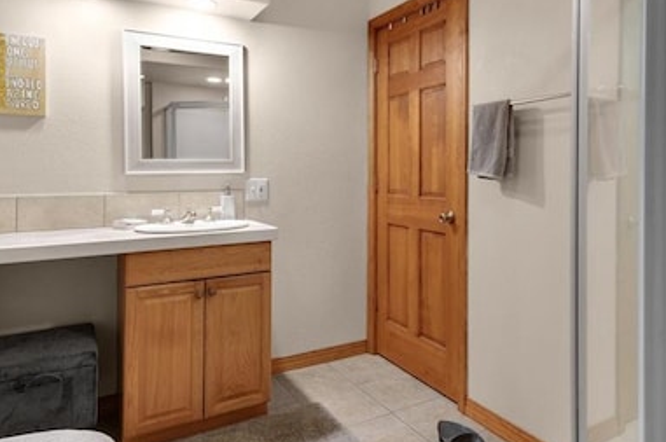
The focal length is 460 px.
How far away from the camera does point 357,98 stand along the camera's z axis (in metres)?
2.92

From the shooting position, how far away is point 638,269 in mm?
639

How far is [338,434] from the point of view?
219 cm

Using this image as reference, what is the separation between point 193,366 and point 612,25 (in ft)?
6.54

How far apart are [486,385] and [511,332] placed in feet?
1.06

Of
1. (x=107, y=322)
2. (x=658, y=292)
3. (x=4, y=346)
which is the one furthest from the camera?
(x=107, y=322)

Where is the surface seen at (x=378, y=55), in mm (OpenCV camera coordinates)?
(300, -1076, 2852)

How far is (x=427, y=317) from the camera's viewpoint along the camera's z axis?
8.63 ft

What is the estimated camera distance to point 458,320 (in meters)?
2.35

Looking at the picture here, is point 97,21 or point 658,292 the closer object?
point 658,292

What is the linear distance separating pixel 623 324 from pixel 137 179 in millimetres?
2264

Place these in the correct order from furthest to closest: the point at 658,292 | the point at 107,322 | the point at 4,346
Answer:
1. the point at 107,322
2. the point at 4,346
3. the point at 658,292

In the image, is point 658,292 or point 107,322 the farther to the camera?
point 107,322

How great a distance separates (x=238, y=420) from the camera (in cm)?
232

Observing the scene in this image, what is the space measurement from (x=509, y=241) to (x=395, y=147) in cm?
102

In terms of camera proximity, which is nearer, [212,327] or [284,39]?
[212,327]

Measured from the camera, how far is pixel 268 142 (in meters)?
2.73

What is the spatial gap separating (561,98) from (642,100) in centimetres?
121

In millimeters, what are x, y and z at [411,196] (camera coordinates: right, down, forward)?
(469, -153, 2664)

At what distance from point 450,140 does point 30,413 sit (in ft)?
6.85

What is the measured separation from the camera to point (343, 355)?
10.0 feet

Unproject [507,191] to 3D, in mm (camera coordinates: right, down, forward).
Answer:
(785, -138, 1990)

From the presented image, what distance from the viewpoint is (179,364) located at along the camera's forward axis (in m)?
2.11
